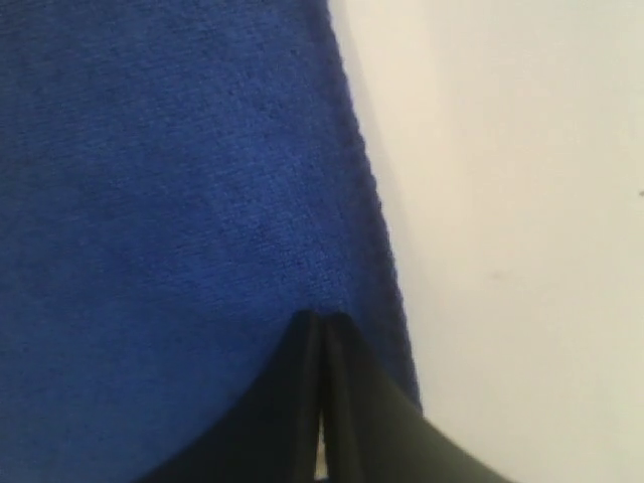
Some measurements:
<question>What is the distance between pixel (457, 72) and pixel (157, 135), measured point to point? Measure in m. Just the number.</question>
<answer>0.068</answer>
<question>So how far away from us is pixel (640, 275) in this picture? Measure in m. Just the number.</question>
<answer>0.123</answer>
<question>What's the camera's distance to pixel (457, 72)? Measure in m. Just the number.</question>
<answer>0.112</answer>
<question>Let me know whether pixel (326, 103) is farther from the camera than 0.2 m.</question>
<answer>No.</answer>
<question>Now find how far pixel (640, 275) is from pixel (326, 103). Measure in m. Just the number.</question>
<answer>0.088</answer>
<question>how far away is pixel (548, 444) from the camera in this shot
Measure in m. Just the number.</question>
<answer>0.129</answer>
